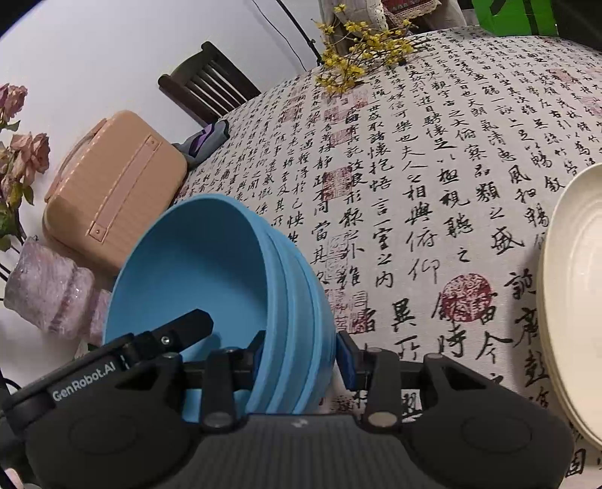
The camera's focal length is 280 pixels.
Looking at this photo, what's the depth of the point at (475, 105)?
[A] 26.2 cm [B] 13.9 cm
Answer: A
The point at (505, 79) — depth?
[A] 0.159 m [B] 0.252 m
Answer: B
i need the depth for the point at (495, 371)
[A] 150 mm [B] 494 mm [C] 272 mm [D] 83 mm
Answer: A
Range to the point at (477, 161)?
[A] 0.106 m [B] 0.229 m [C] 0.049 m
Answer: B
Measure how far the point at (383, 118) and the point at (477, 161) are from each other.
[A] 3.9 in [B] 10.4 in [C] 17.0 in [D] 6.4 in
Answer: D
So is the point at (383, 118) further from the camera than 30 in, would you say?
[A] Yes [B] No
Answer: B
